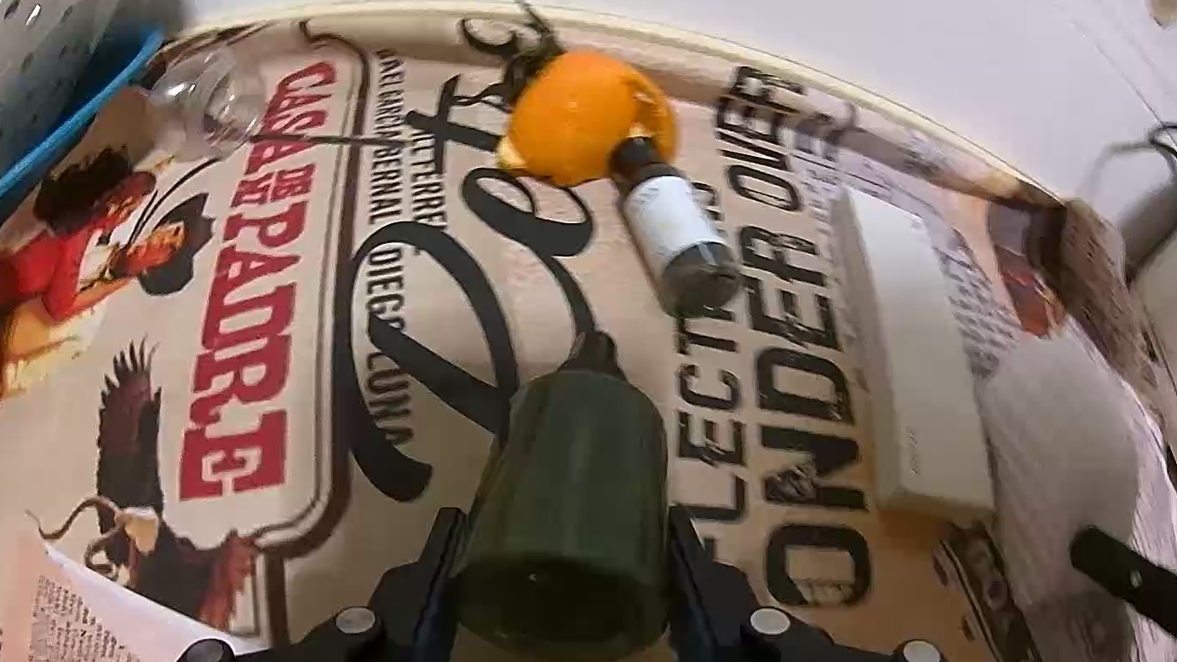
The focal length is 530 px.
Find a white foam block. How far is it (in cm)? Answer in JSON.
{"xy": [904, 354], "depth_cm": 16.6}
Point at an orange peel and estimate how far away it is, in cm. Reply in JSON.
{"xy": [582, 119], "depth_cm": 18.5}
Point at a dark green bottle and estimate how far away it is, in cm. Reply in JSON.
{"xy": [566, 505], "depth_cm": 9.4}
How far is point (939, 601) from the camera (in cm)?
13.6
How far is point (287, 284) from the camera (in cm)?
16.5
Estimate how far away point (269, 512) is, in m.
0.127
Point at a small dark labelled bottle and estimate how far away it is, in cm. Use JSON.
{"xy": [678, 227], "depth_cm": 16.7}
